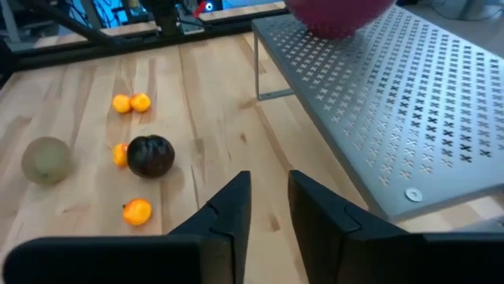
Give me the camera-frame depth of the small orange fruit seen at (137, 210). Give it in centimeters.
29.1 cm.
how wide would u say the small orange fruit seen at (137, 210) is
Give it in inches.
1.2 in.
